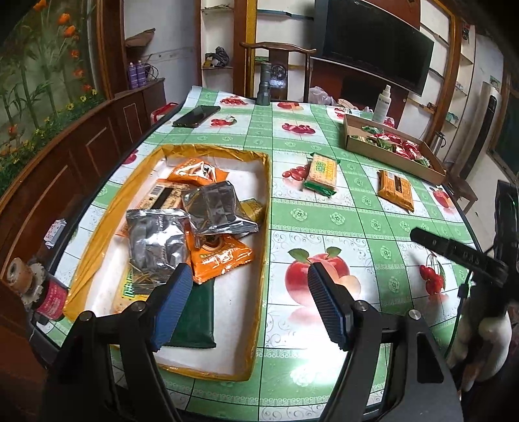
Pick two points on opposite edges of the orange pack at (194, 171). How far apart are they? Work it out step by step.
Actual size ≈ 8.4 cm
Opposite edges: (174, 168), (227, 176)
Size in the image = √((227 - 174)² + (176 - 168)²) = 54 px
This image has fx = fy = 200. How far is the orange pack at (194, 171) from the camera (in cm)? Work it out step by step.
Distance = focal length × actual size / size in the image = 200 × 8.4 / 54 = 31.1 cm
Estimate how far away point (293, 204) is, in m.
0.28
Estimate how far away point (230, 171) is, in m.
0.32
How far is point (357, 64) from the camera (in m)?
1.12
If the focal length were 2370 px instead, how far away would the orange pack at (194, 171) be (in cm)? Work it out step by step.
Distance = focal length × actual size / size in the image = 2370 × 8.4 / 54 = 368.7 cm
